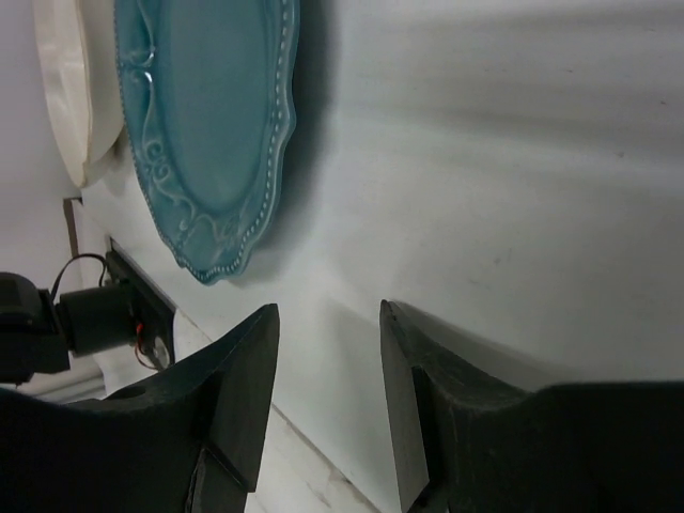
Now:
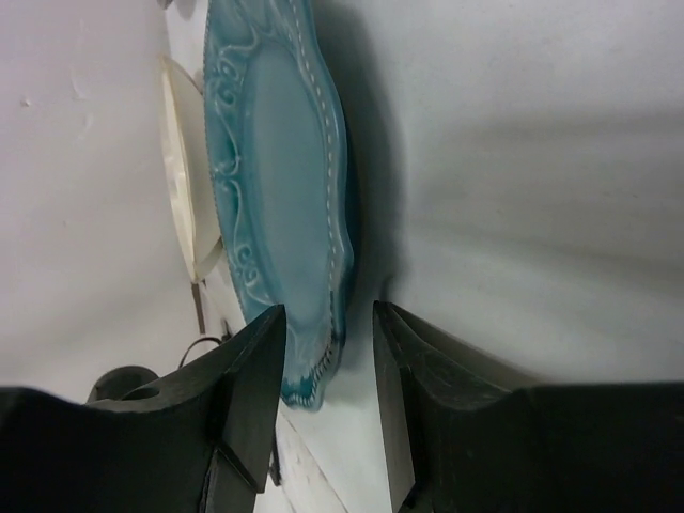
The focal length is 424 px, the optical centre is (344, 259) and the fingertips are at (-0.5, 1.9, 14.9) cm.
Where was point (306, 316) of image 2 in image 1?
[225, 201]
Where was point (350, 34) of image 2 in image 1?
out of view
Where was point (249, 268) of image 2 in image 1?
[159, 165]
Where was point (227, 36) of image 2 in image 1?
out of view
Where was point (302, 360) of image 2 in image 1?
[224, 236]
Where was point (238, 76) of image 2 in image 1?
out of view
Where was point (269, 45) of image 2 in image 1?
out of view
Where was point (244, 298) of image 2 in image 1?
[152, 194]
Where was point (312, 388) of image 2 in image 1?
[237, 256]
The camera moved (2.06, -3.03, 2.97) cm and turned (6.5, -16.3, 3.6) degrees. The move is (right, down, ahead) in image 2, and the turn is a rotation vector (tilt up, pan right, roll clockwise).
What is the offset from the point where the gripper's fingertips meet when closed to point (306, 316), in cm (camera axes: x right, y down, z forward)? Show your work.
In image 1: (225, 201)
Lens distortion: small
Without the rotation = (225, 201) rotated by (-6.5, 16.3, -3.6) degrees = (347, 255)
Shift in y = 255 − 316 = -61 px
Pixels from centre = 255 − 259 = -4 px
Depth = (focal length × move down − pixels from centre × move ahead) / shift = (424 × (-3.03) − (-4) × 2.97) / (-61) = (-1284.72 − (-11.88)) / (-61) = -1272.84 / (-61) = 20.9 cm
Right of the camera = (x − centre x) × depth / focal length = (306 − 344) × 20.9 / 424 = -1.9 cm
Down from the camera = (y − centre y) × depth / focal length = (316 − 259) × 20.9 / 424 = 2.8 cm
Offset = (right, down, depth) − fingertips = (-1.9, 2.8, 20.9) − (-0.5, 1.9, 14.9) = (-1.4, 0.9, 6.0) cm
Is that point where the fingertips would close? no
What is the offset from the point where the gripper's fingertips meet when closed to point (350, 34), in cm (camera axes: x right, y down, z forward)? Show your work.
In image 1: out of view, so can't triangulate
Depth by eye ≈ 14.2 cm
Right of the camera = (x − centre x) × depth / focal length = (350 − 344) × 14.2 / 424 = 0.2 cm
Down from the camera = (y − centre y) × depth / focal length = (34 − 259) × 14.2 / 424 = -7.5 cm
Offset = (right, down, depth) − fingertips = (0.2, -7.5, 14.2) − (-0.5, 1.9, 14.9) = (0.7, -9.4, -0.7) cm
Is that point where the fingertips would close? no
